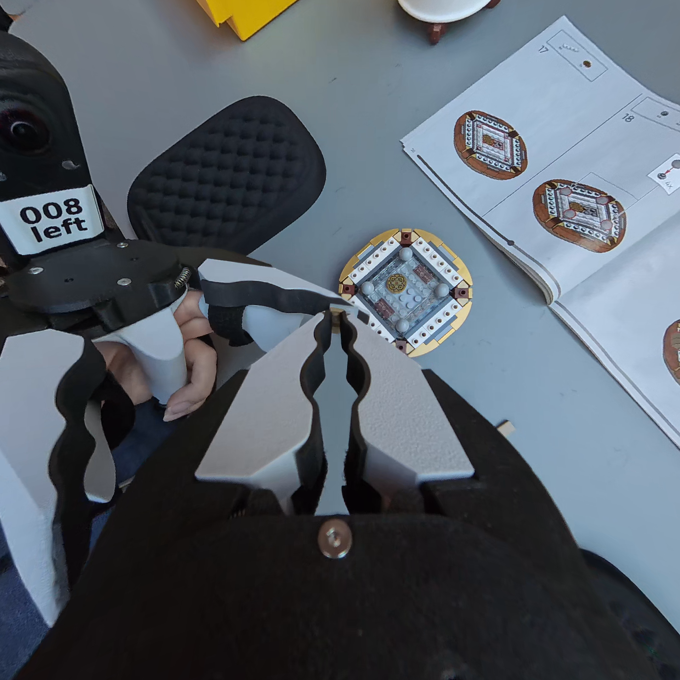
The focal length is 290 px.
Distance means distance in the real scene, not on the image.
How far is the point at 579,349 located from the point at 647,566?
6.19 inches

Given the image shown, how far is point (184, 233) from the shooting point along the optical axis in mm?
255

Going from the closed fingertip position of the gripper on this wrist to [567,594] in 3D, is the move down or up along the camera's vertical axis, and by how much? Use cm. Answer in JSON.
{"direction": "down", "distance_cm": 5.5}

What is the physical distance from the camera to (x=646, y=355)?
0.215 meters

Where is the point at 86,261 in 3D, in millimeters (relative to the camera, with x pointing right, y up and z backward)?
(-130, 40, -146)

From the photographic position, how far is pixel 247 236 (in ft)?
0.823

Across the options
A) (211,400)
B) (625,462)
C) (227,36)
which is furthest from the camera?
(227,36)

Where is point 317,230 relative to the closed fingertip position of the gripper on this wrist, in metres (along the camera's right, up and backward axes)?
(-0.019, 0.087, -0.107)

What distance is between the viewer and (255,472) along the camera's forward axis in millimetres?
65

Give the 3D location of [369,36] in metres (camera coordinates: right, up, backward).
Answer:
(0.028, 0.292, -0.275)

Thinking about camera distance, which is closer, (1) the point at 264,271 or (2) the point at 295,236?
(1) the point at 264,271

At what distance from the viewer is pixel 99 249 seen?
0.155 m

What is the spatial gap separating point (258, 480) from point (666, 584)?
0.313 m

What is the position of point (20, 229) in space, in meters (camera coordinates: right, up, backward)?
(-0.146, 0.051, -0.131)

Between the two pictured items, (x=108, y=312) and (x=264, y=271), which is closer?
(x=108, y=312)

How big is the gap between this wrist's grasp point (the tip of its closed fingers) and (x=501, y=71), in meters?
0.287

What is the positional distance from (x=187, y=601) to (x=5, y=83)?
0.547ft

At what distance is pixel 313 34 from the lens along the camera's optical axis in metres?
0.283

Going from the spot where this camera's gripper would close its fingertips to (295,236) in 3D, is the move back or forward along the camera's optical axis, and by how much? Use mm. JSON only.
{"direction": "forward", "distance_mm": 110}

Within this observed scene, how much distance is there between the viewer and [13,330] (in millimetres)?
114

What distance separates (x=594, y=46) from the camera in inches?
9.67

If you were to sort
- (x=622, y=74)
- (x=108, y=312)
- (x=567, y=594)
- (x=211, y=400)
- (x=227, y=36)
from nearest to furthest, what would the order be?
(x=567, y=594), (x=211, y=400), (x=108, y=312), (x=622, y=74), (x=227, y=36)

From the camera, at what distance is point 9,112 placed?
4.06 inches

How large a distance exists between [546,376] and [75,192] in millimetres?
318

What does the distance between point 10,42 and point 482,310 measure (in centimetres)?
28.0

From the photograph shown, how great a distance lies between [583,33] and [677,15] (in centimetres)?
7.2
